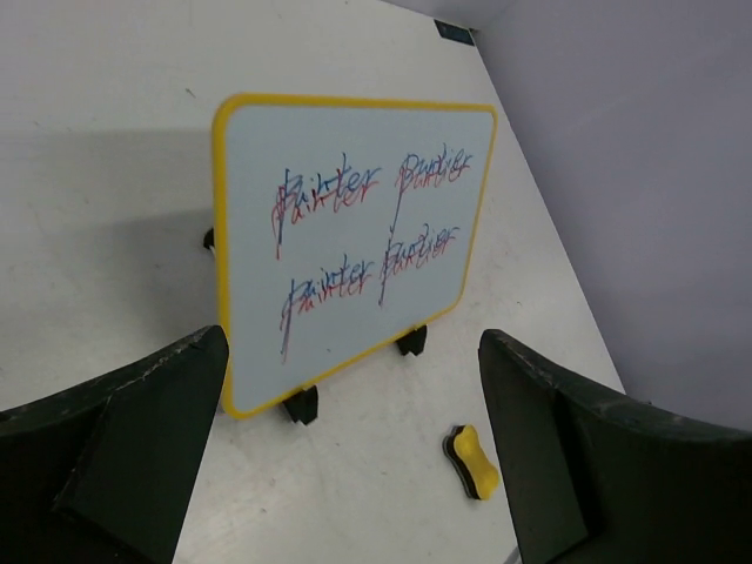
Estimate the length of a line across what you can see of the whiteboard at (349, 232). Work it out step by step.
True size ≈ 20.7 cm
Endpoints: (345, 364), (355, 99)
Size in pixels = √((355 − 345)² + (364 − 99)²) = 265 px
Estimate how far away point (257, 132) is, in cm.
25.0
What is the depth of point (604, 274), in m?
0.809
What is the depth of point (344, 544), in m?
0.368
